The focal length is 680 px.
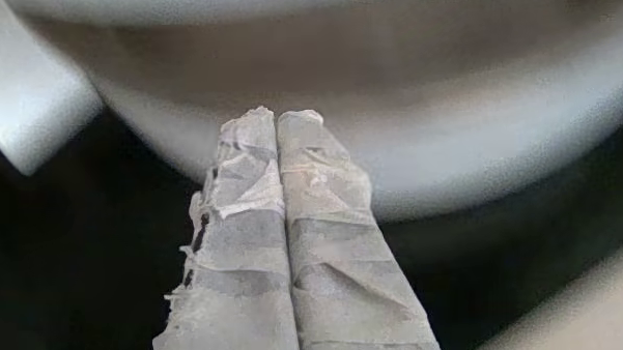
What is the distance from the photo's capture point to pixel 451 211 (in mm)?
321

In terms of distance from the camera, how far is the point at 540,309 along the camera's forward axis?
11.93 inches

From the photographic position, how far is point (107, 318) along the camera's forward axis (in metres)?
0.319

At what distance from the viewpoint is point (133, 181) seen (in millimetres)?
343

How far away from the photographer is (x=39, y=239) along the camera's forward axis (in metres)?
0.338

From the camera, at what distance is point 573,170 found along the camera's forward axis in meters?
0.325

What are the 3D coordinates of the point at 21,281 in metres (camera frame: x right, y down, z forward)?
(-0.149, 0.055, 0.330)

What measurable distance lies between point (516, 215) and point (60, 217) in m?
0.223

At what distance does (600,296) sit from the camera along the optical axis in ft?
0.991

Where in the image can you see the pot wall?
(486,134)

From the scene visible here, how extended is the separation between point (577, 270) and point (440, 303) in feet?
0.194

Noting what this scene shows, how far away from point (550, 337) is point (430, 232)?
65 mm

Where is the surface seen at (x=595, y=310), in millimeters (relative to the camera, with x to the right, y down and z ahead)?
(117, 57, 300)

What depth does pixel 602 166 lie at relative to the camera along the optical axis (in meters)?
0.325
